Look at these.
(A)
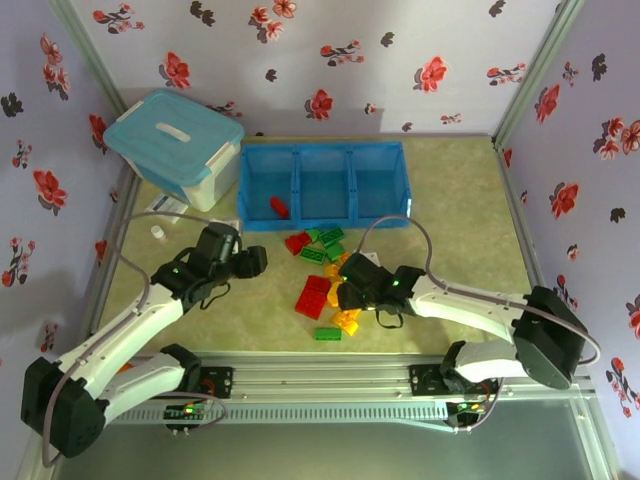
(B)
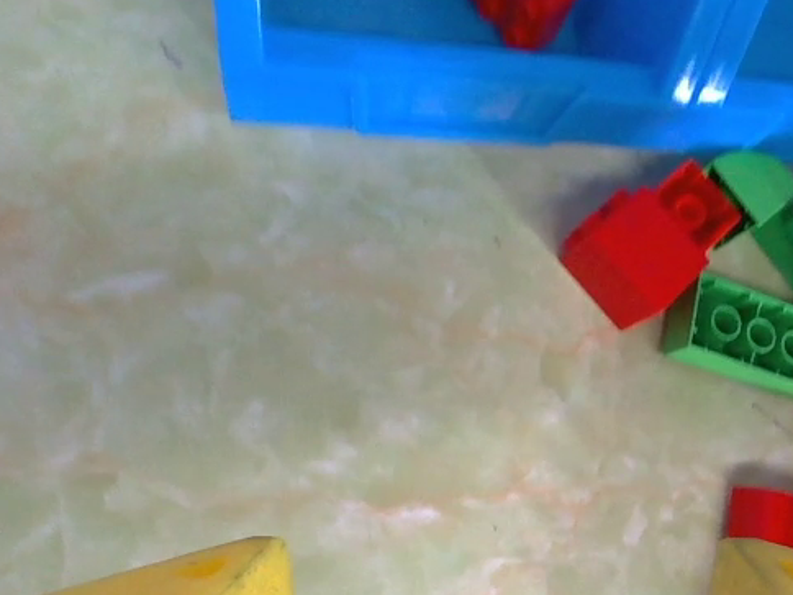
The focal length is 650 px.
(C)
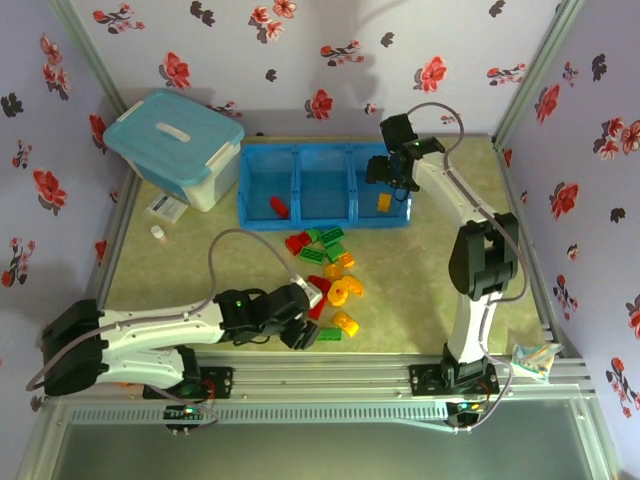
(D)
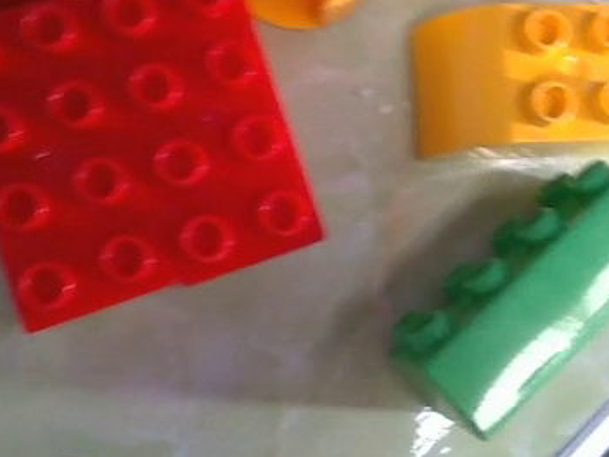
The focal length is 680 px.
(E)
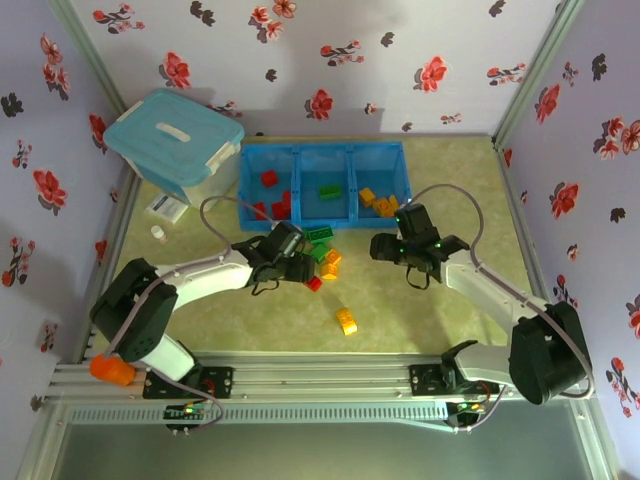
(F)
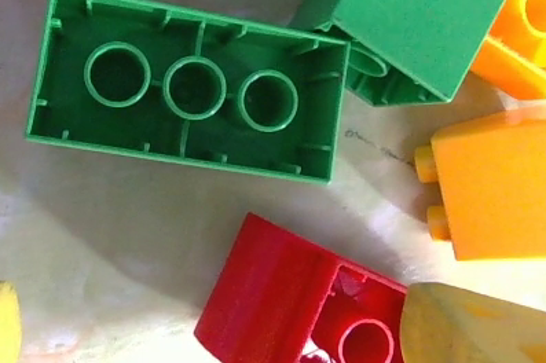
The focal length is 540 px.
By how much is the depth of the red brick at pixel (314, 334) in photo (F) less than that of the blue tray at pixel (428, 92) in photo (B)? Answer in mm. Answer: 88 mm
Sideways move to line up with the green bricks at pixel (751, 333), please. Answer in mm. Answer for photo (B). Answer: 100 mm right
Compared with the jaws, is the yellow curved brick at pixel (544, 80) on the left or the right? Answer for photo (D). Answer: right
